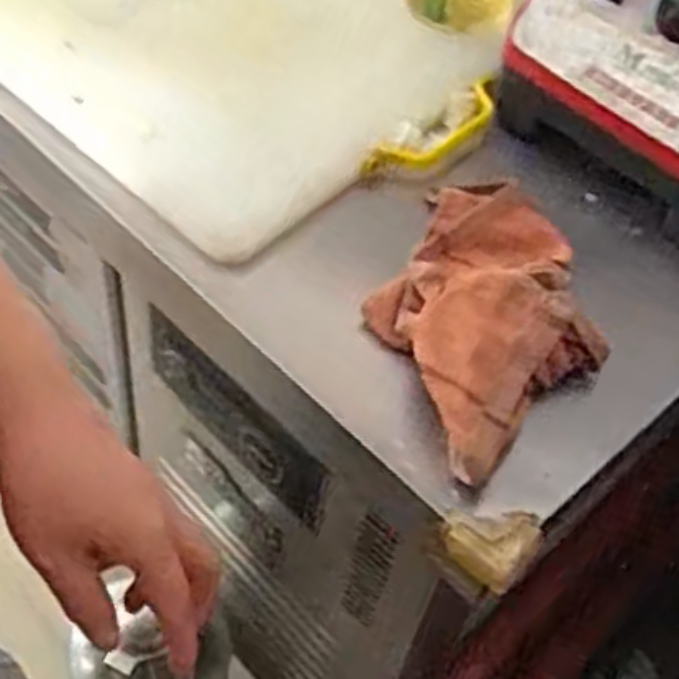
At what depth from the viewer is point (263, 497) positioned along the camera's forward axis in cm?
79.0

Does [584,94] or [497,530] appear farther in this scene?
[584,94]

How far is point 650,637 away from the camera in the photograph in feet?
3.282

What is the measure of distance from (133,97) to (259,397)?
9.25 inches

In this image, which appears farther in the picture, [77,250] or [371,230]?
[77,250]

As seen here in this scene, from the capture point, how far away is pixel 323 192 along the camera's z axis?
69.8 centimetres

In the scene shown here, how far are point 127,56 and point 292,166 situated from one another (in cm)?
14.8

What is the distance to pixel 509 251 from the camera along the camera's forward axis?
65.6 cm

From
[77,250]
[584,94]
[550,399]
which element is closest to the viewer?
[550,399]

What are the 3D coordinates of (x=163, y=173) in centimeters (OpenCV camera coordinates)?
(-11.8, -11.2, 68.1)

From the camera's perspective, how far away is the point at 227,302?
2.059 feet

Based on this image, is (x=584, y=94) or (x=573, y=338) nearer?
(x=573, y=338)

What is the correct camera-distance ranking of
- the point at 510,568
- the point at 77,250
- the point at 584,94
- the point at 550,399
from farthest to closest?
1. the point at 77,250
2. the point at 584,94
3. the point at 550,399
4. the point at 510,568

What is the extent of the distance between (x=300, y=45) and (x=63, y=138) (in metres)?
0.195

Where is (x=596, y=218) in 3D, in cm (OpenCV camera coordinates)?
(16.6, -7.9, 69.4)

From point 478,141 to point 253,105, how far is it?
160 mm

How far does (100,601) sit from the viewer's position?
434mm

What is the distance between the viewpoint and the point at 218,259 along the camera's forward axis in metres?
0.652

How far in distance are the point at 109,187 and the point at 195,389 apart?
16.6 cm

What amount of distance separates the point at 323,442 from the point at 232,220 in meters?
0.164

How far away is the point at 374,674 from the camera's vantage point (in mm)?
1071

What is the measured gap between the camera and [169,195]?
67.4 cm

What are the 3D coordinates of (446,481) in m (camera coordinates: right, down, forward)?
(0.057, 0.077, 0.566)
